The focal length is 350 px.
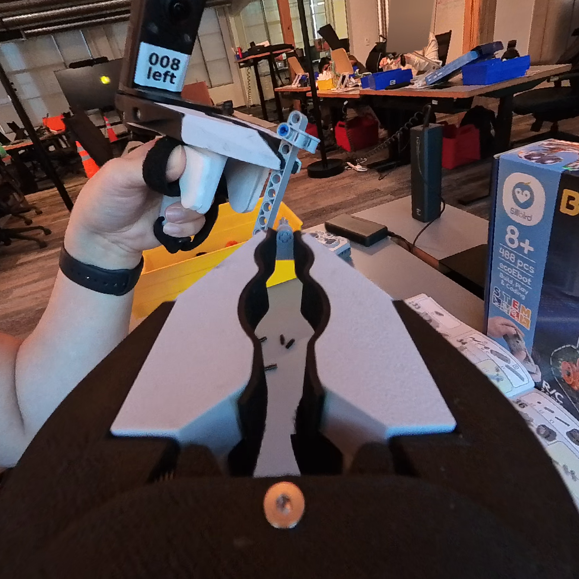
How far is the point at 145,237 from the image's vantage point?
11.14 inches

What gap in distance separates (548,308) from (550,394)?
3.77 inches

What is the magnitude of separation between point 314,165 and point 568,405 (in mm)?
3389

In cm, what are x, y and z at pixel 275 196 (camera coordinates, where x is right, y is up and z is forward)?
(-0.8, 5.2, 18.5)

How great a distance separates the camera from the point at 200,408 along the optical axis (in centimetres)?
7.0

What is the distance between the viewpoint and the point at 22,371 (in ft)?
1.15

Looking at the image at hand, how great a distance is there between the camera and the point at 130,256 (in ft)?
0.97

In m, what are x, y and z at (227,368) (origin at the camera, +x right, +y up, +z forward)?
(-0.013, -0.017, 0.077)

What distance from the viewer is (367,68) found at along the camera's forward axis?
370.5 cm

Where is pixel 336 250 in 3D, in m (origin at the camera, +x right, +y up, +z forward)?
(0.082, 0.072, 0.603)

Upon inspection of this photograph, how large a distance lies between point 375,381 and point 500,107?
2589 millimetres

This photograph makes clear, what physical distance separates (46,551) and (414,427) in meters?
0.06

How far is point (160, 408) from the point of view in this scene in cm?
7.0

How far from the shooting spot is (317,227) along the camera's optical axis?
766mm

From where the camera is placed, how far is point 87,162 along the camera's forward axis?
4.19 meters

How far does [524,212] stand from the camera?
286 millimetres
